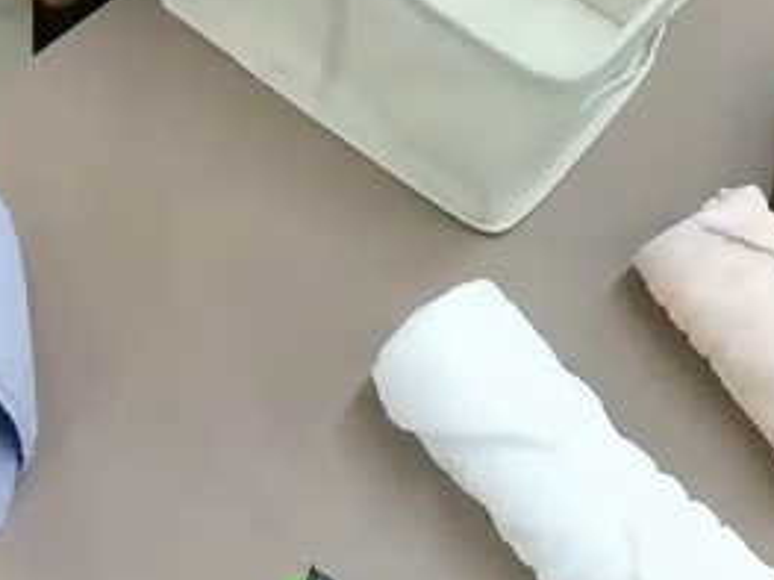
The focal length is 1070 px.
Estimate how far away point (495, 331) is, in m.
0.51
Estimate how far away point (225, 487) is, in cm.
50.6
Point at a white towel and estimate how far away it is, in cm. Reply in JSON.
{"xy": [640, 566], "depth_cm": 47.0}
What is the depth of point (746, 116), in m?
0.74
